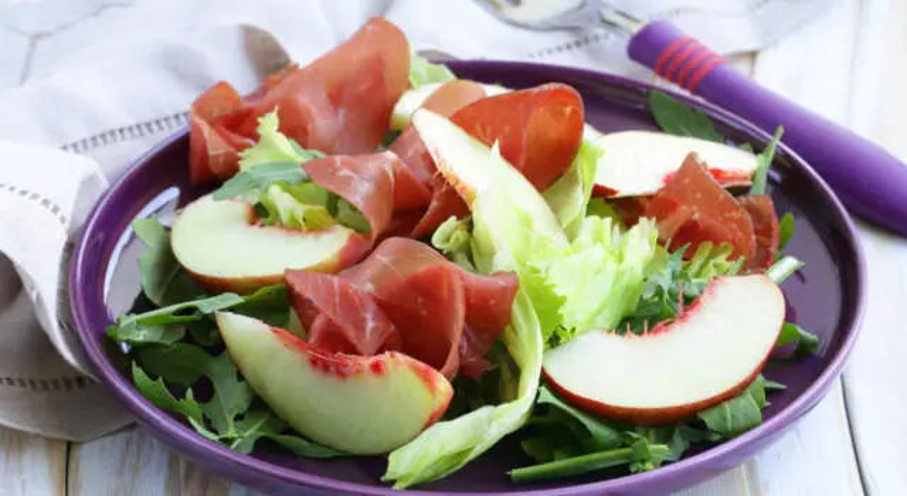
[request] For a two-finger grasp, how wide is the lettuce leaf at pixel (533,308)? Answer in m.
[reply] 0.058
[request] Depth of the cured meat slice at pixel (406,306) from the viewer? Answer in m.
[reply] 0.485
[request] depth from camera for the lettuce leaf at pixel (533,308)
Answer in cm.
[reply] 48.3
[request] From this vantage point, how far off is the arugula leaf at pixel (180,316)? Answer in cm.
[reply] 50.0
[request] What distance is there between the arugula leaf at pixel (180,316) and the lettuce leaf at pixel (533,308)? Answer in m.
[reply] 0.104
